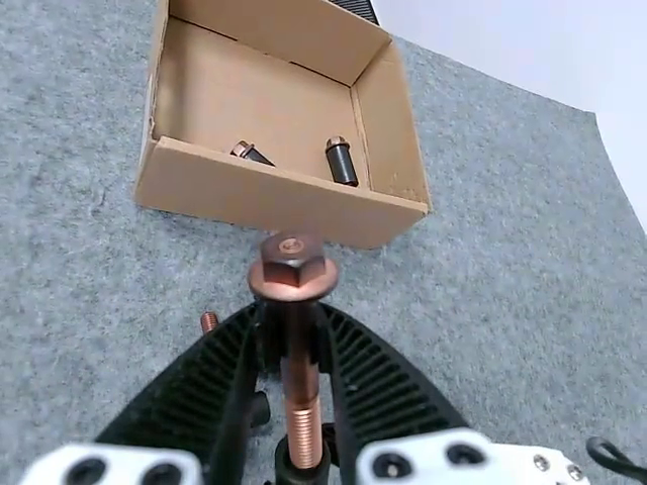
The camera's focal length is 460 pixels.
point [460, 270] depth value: 39.2 cm
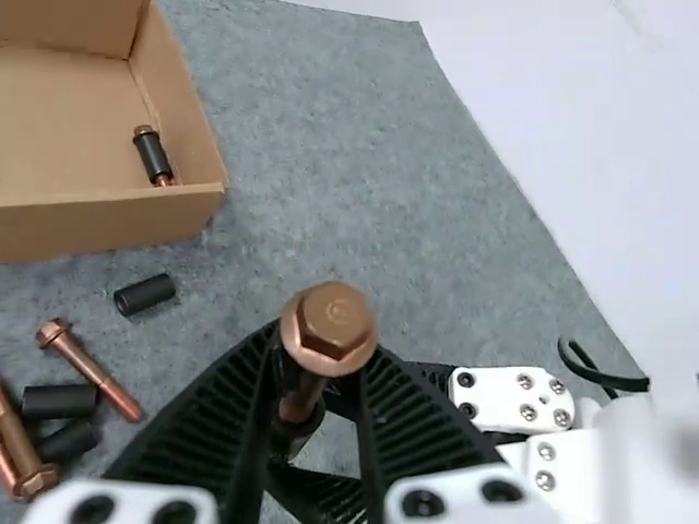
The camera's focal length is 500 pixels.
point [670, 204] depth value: 56.3 cm
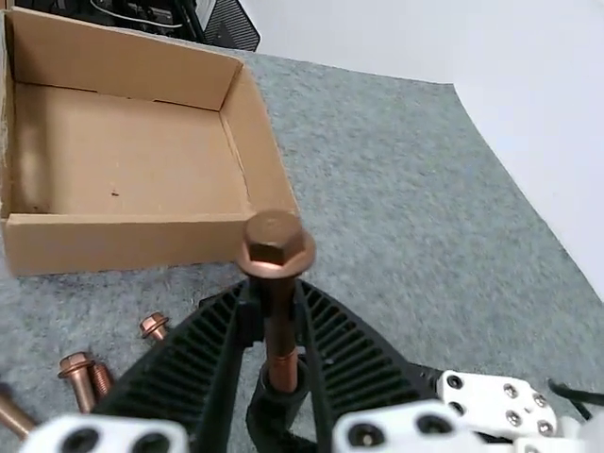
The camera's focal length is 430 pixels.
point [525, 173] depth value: 65.7 cm
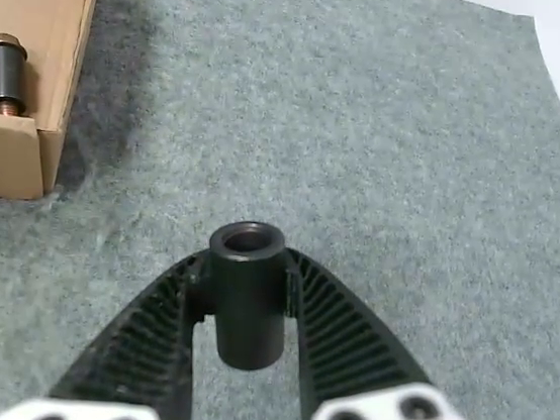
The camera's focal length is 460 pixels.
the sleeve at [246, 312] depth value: 12.4 cm
